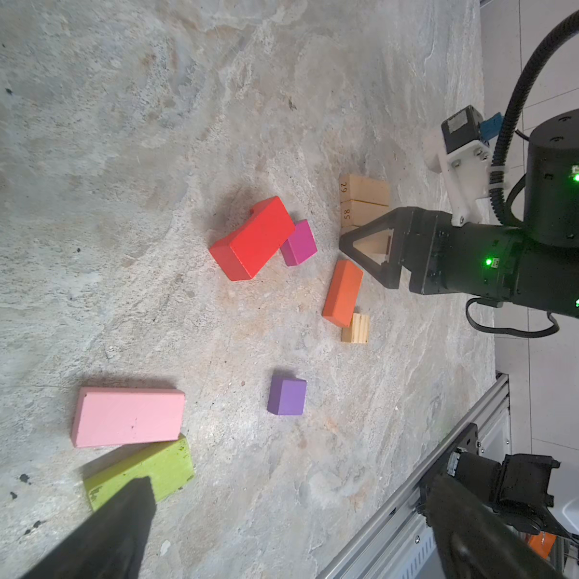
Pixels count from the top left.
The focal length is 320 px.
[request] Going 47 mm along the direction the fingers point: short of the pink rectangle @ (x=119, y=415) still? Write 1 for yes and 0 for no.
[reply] 1
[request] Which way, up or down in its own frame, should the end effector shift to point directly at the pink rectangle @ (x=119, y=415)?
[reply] Down
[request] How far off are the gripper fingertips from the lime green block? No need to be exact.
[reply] 148 mm
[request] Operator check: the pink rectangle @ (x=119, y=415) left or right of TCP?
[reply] Left
